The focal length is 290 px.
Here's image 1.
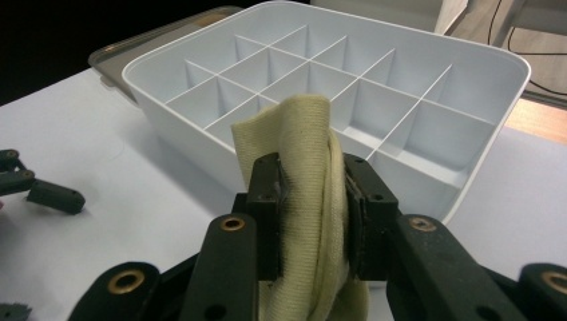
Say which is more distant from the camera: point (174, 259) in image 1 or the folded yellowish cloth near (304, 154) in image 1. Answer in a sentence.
Of the two, point (174, 259) in image 1 and the folded yellowish cloth near (304, 154) in image 1, the farther is point (174, 259) in image 1.

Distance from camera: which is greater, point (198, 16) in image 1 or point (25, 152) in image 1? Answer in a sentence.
In terms of distance to the camera, between point (198, 16) in image 1 and point (25, 152) in image 1 the larger belongs to point (198, 16) in image 1.

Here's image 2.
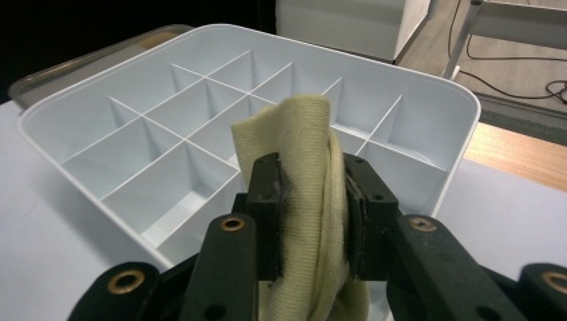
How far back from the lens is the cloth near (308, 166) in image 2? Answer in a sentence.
The distance from the camera to the cloth near (308, 166) in image 2 comes out to 9 centimeters.

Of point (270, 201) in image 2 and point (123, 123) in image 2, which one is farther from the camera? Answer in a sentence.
Measured from the camera, the farther of point (123, 123) in image 2 and point (270, 201) in image 2 is point (123, 123) in image 2.

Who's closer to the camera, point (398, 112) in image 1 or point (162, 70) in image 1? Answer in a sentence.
Depth-wise, of point (398, 112) in image 1 and point (162, 70) in image 1, the nearer is point (398, 112) in image 1.

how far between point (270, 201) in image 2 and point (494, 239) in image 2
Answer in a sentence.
From point (270, 201) in image 2 to point (494, 239) in image 2 it is 23 centimeters.

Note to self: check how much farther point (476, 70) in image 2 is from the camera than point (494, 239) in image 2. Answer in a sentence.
Compared with point (494, 239) in image 2, point (476, 70) in image 2 is farther from the lens by 163 centimeters.

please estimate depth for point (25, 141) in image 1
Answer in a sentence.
The range from the camera to point (25, 141) in image 1 is 34 centimeters.

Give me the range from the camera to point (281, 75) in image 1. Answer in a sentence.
In camera coordinates, point (281, 75) in image 1 has a depth of 35 centimeters.

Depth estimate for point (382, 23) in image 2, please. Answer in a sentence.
The distance from the camera to point (382, 23) in image 2 is 160 centimeters.

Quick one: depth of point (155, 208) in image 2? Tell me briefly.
Point (155, 208) in image 2 sits 24 centimeters from the camera.

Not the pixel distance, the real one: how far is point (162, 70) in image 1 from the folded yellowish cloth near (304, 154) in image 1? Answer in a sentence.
The distance from point (162, 70) in image 1 to the folded yellowish cloth near (304, 154) in image 1 is 29 centimeters.

